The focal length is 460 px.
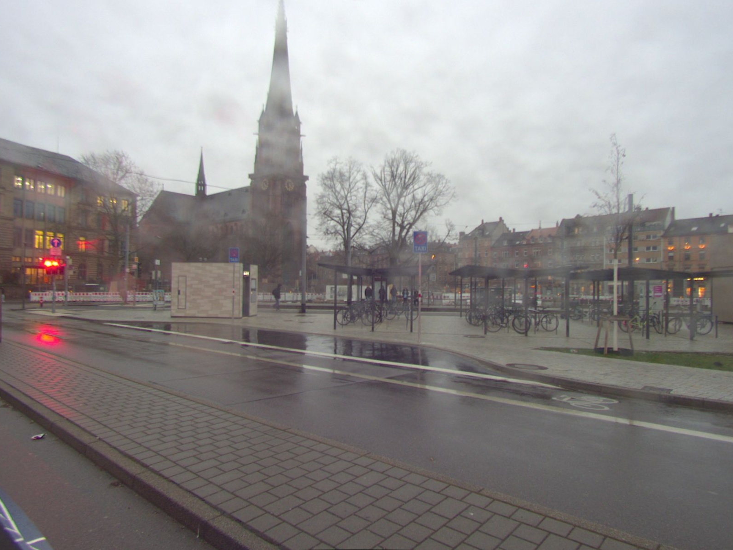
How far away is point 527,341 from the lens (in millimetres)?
15727

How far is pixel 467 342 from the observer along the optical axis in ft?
47.5

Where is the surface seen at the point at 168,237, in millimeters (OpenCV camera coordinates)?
(-28741, -5295, 65888)

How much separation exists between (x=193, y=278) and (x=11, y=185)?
64.4 metres

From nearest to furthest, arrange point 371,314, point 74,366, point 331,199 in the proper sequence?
point 74,366 < point 371,314 < point 331,199

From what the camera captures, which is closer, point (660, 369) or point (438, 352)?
point (660, 369)

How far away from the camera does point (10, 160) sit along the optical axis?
7017 cm

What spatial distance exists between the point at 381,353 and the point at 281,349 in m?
10.5

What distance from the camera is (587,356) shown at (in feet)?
37.4

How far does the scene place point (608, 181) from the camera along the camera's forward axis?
12814 mm

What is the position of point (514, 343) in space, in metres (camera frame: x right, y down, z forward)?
(4.81, 2.16, 14.95)

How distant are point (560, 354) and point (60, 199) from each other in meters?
87.3

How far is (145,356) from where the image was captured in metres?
10.0

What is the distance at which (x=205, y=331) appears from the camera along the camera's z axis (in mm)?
23220

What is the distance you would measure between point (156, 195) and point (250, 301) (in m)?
51.0

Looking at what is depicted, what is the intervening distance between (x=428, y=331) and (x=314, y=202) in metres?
50.7

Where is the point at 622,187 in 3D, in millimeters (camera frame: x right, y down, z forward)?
(7068, -2358, 12684)

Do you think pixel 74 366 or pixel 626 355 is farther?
pixel 626 355

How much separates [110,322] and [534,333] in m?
18.4

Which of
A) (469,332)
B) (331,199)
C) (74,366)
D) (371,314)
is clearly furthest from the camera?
(331,199)

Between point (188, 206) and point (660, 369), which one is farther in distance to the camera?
point (188, 206)

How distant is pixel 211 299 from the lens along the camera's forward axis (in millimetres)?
23278

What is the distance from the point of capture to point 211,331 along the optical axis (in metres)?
23.1
